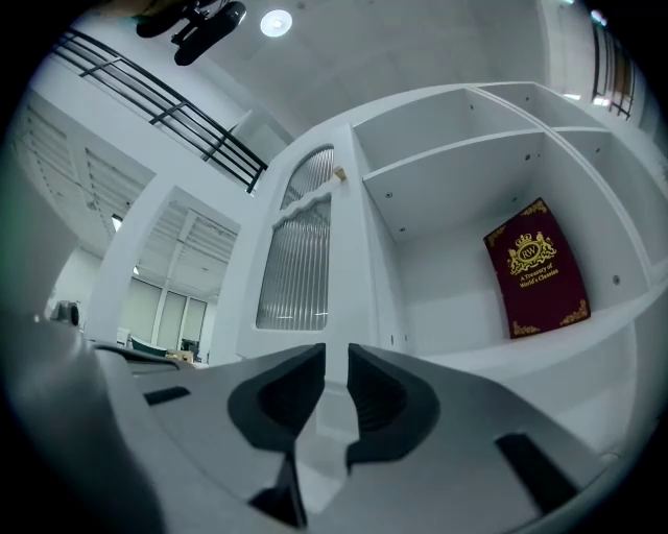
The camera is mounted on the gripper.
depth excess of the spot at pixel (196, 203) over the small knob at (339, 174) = 36.3 in
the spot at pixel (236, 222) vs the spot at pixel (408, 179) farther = the spot at pixel (236, 222)
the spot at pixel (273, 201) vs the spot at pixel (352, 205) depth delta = 8.4 in
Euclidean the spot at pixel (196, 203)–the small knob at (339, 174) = 67.6 in
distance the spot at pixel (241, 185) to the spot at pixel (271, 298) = 91.6 in
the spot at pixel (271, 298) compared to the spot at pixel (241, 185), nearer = the spot at pixel (271, 298)
